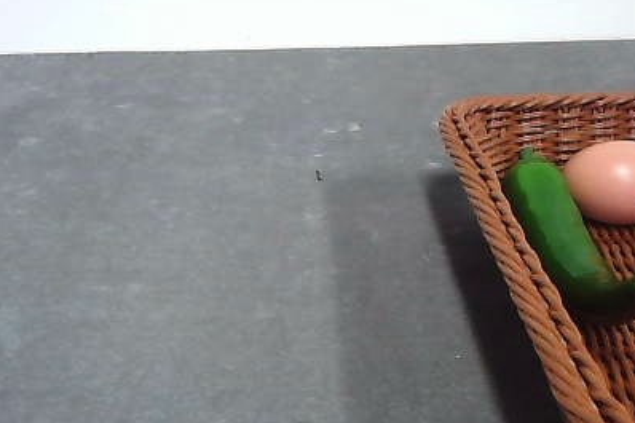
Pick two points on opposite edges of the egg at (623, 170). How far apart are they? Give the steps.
Real span ~ 4.3 cm
Endpoints: (619, 141), (631, 223)
Span in pixels = sqrt((631 - 619)**2 + (223 - 141)**2) = 83 px
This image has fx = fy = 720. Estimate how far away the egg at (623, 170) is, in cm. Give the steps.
Distance from the camera = focal length * real span / span in pixels = 720 * 4.3 / 83 = 37.3 cm
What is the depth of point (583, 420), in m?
0.20
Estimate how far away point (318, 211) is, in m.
0.43
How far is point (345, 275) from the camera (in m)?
0.37
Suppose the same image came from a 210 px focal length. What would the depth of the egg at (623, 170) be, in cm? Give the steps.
Distance from the camera = focal length * real span / span in pixels = 210 * 4.3 / 83 = 10.9 cm
